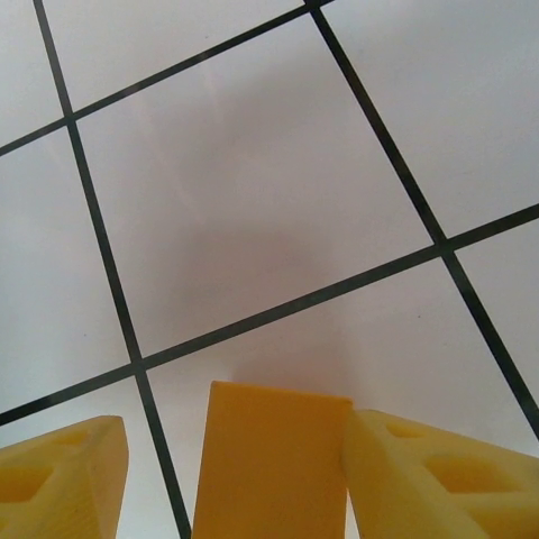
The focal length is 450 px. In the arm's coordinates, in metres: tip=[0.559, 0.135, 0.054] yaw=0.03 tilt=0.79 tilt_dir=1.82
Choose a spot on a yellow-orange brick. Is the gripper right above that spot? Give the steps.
Yellow-orange brick: at (270, 472)
Going straight down, the gripper lands at: (243, 435)
Error right in the picture ≈ 0.006 m
Error up in the picture ≈ -0.008 m
Picture right, in the arm's axes = (cos(yaw), sin(yaw)) = (cos(0.03), sin(0.03)) = (1.000, 0.030)
Picture up, in the arm's axes = (-sin(yaw), cos(yaw)) = (-0.030, 1.000)
Move = error right × picture right + error up × picture up = 0.006 × (1.000, 0.030) + (-0.008) × (-0.030, 1.000) = (0.006, -0.008) m
New position = tip + move = (0.559, 0.135) + (0.006, -0.008) = (0.565, 0.127) m
Distance to move = √(0.006² + (-0.008)²) = 0.010 m
Lined up (within 0.02 m)? 0.010 < 0.02, so yes
